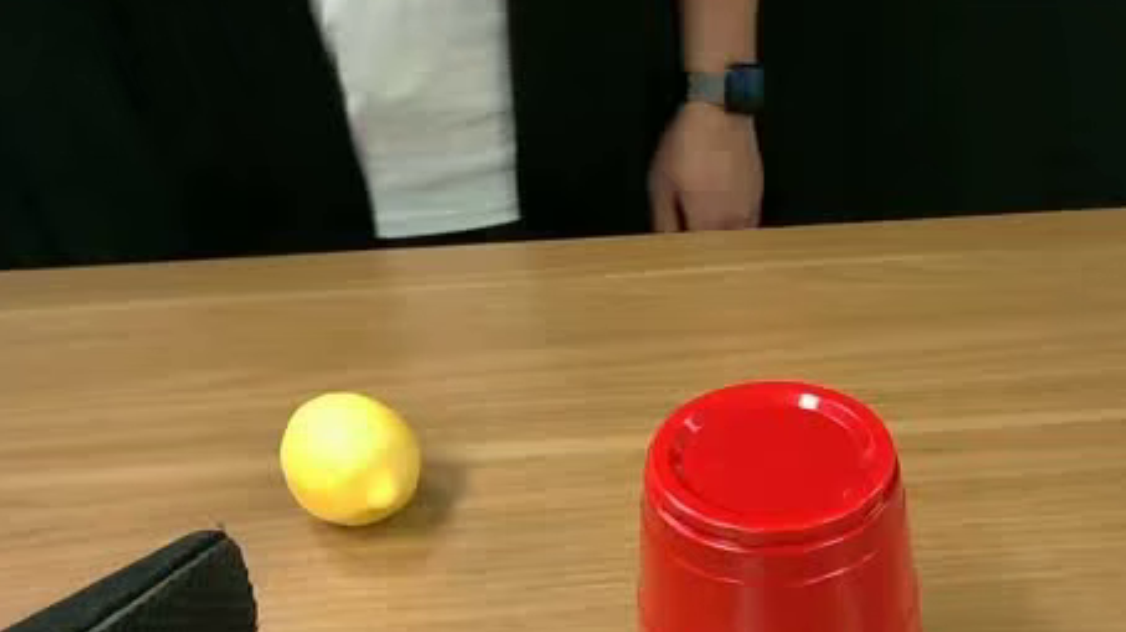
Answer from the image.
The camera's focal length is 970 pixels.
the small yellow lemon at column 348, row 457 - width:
0.055 m
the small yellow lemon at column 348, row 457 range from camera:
0.378 m
